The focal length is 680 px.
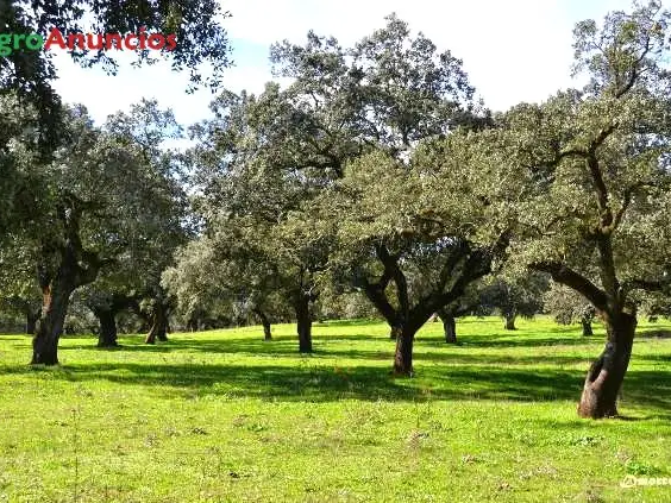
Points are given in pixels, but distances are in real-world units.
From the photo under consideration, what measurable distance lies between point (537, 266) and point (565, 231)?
162 cm

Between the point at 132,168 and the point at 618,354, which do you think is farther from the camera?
the point at 132,168

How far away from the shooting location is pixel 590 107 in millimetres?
18761

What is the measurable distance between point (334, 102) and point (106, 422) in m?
17.9

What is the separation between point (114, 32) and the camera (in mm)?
12817

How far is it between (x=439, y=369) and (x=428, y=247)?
758cm

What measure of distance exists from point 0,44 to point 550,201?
14.3 m

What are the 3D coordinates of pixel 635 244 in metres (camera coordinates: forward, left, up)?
(21.79, -9.52, 0.23)

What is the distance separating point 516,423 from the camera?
20119 millimetres

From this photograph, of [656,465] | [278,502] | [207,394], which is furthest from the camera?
[207,394]

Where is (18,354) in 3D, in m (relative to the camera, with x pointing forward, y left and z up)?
(42.11, 19.61, -6.40)

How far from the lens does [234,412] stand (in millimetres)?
21671

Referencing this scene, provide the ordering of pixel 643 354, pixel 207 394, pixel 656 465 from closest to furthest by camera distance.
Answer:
pixel 656 465, pixel 207 394, pixel 643 354

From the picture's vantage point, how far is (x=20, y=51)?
1036 centimetres

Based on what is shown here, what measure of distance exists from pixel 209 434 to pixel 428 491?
23.9ft

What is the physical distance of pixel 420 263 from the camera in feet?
115

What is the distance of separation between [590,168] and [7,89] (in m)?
15.2

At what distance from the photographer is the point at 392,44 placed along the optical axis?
1268 inches

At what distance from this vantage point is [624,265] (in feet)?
76.8

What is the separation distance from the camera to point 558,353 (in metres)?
51.0

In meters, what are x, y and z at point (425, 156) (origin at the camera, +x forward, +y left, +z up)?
(27.43, -3.59, 3.81)

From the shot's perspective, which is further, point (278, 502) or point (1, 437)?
point (1, 437)

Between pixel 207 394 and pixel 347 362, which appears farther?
pixel 347 362
